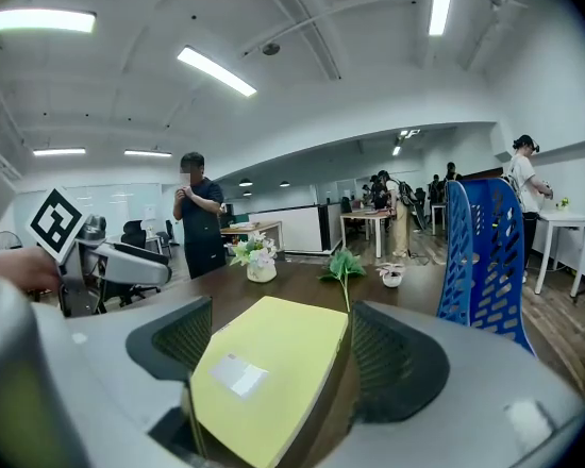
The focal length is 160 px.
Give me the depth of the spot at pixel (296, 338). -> 287 mm
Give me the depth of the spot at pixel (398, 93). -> 1826 mm
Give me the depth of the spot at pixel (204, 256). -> 1264 mm
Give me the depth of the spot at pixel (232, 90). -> 2398 mm
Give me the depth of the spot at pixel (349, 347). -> 296 mm
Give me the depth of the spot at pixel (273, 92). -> 2610 mm
